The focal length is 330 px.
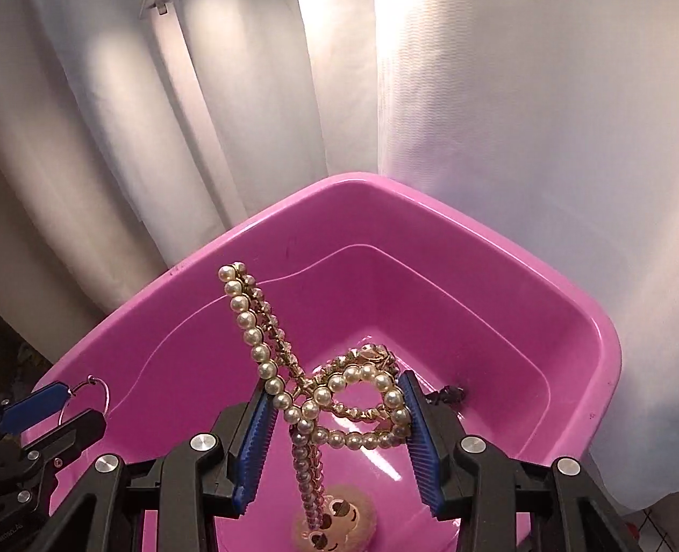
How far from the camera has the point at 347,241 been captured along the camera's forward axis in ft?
0.92

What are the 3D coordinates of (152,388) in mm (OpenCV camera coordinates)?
(-155, 90, 231)

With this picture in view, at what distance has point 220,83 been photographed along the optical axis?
0.978 ft

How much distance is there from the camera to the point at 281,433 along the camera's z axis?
1.022ft

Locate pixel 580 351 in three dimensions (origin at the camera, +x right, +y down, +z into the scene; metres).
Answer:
(0.141, 0.041, 0.152)

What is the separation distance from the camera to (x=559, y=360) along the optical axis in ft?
0.56

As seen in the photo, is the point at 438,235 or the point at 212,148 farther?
the point at 212,148

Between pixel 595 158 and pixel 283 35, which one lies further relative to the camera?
pixel 283 35

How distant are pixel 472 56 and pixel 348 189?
14.3 centimetres

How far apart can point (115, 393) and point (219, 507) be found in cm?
21.7

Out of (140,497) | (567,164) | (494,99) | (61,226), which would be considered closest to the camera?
(140,497)

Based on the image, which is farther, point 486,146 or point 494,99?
point 486,146

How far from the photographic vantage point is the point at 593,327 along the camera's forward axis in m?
0.14

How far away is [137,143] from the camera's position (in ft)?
0.94

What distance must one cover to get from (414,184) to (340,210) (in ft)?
0.21

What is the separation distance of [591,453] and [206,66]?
0.52 m

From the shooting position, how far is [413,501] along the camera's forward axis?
24.8 centimetres

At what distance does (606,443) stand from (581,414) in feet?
0.37

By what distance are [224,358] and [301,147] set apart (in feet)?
0.92

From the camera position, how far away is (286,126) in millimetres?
377

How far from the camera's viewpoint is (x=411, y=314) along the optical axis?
297 millimetres

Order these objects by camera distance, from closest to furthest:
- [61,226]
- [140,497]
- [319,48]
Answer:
1. [140,497]
2. [319,48]
3. [61,226]

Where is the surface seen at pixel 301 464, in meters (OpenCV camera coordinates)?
(-0.013, 0.066, 0.103)
